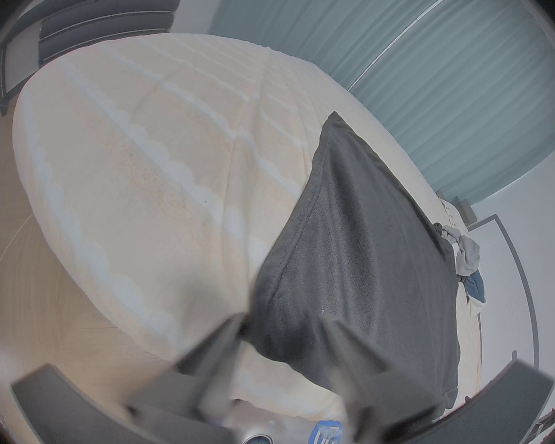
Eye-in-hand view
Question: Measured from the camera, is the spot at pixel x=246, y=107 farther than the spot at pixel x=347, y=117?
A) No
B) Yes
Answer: A

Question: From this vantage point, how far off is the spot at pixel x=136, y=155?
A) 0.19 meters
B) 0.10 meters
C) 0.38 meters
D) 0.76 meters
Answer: B

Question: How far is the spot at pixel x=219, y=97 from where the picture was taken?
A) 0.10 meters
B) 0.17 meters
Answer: B

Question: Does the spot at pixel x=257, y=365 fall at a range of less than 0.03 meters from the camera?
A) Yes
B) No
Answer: B

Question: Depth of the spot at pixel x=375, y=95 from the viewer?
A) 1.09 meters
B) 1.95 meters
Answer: A

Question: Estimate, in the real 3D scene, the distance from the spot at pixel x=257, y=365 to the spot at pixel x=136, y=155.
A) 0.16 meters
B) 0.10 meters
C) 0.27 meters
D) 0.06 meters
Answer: A

